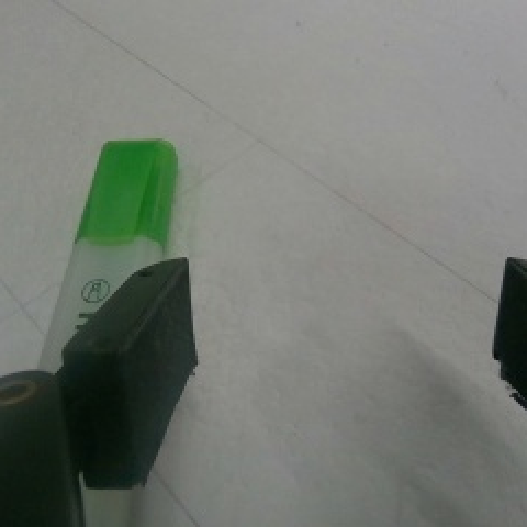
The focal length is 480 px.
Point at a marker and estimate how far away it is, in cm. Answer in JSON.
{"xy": [119, 242], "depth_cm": 13.1}
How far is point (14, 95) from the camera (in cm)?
18.6
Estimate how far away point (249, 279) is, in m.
0.141
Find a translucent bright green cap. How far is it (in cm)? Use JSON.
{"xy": [126, 214], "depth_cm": 13.6}
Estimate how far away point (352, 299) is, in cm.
13.7
